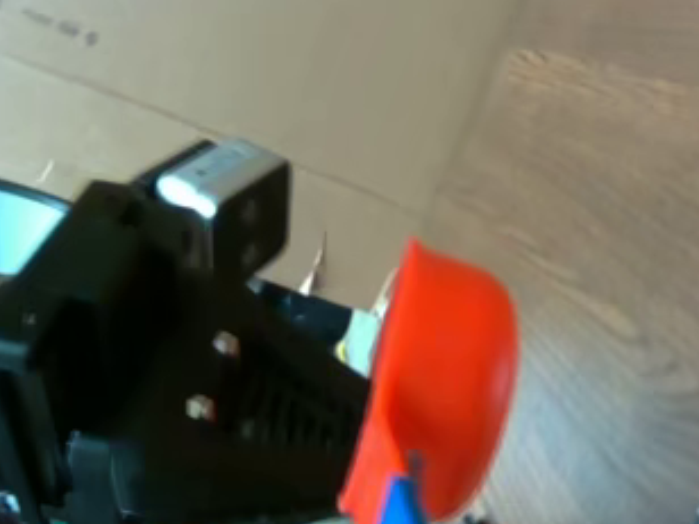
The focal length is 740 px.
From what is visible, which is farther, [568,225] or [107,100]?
[107,100]

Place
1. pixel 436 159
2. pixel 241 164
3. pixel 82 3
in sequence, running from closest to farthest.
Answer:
pixel 241 164, pixel 82 3, pixel 436 159

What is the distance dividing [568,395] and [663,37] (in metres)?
0.285

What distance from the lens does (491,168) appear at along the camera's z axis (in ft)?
2.567

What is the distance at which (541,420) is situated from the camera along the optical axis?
556 millimetres

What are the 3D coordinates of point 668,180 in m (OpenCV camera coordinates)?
(0.221, -0.057, 0.509)

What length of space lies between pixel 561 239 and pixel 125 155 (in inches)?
19.05

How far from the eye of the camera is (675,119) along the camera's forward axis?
0.522 m

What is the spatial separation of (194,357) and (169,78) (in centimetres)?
67.9

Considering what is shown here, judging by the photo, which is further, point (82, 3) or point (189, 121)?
point (189, 121)

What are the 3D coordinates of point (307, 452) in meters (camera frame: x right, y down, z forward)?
(-0.010, 0.045, 0.172)

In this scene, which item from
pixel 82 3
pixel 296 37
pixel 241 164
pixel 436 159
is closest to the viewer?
pixel 241 164

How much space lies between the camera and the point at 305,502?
0.171m

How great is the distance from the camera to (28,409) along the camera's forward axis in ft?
0.500

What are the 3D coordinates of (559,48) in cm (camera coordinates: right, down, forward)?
(20.7, -21.0, 72.5)

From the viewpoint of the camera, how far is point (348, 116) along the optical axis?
0.858 m

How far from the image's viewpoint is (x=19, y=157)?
0.798 m

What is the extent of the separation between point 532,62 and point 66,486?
711mm

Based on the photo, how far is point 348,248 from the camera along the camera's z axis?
91.8 centimetres

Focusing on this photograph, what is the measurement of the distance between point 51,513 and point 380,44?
2.421ft

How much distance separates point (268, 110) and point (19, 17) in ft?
0.884

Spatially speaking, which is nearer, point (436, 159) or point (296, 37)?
point (296, 37)

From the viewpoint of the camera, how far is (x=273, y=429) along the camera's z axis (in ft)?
0.578
